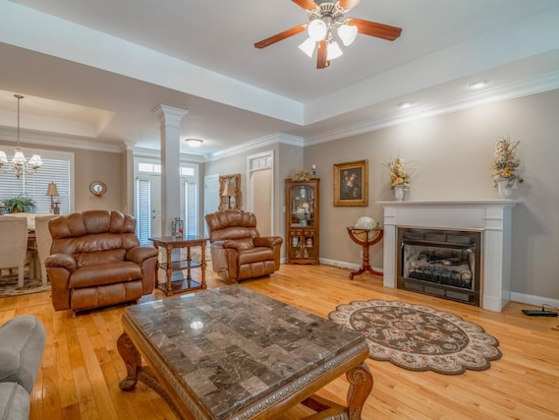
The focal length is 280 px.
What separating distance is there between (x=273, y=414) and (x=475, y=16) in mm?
3729

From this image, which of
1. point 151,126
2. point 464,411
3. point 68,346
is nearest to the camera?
point 464,411

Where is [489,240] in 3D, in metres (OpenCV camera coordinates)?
(2.44, 0.35, 3.23)

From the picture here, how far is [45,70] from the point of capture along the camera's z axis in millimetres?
3072

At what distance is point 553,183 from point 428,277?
5.79ft

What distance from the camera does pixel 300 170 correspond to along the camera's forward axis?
5968mm

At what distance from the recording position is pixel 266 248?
459cm

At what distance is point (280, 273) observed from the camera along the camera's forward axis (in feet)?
16.1

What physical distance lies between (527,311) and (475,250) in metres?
0.79

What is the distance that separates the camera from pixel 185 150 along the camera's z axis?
25.0 ft

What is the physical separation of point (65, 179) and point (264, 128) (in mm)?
4543

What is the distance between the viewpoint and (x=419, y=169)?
14.2ft

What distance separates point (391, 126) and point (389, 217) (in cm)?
159

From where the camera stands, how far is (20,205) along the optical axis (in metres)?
5.49

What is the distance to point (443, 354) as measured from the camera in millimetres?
2219

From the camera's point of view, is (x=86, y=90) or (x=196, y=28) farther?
(x=86, y=90)

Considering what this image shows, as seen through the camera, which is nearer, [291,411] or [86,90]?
[291,411]

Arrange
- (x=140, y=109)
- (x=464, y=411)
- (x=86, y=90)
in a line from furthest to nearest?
1. (x=140, y=109)
2. (x=86, y=90)
3. (x=464, y=411)

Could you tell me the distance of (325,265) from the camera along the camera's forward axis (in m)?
5.60

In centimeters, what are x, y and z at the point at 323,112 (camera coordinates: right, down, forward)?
(75, -165, 473)

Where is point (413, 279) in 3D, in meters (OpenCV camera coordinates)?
(1.86, 0.97, 3.89)

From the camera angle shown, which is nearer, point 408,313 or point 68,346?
point 68,346

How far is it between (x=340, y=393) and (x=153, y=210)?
6.64 m
